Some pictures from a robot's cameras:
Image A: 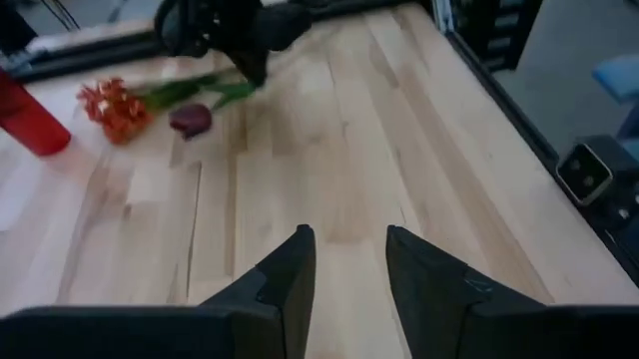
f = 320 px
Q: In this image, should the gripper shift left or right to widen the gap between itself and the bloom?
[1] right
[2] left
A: 1
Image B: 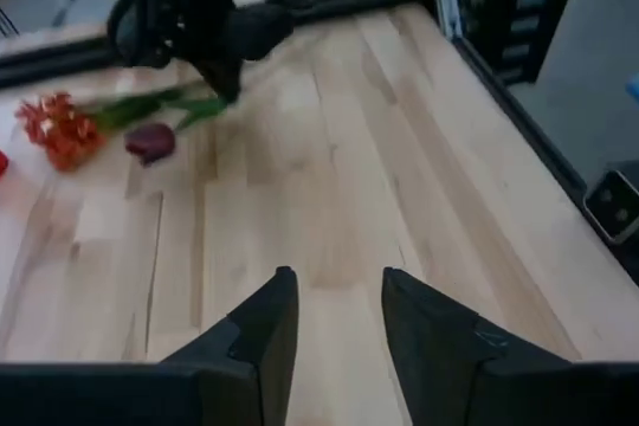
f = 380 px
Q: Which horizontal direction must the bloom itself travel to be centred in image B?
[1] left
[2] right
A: 2
